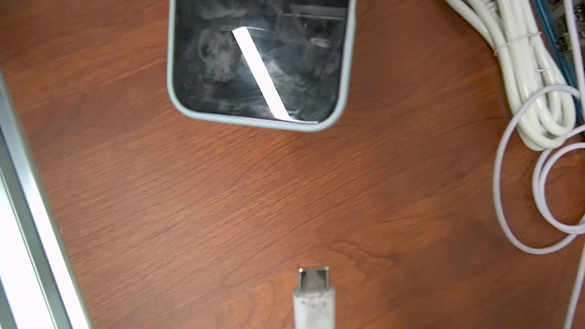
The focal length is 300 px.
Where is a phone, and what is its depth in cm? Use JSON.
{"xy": [263, 25], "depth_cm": 11.5}
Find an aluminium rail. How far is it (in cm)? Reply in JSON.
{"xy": [18, 296], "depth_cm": 19.4}
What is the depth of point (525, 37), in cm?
22.3
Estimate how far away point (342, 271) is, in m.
0.22
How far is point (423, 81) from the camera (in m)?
0.24
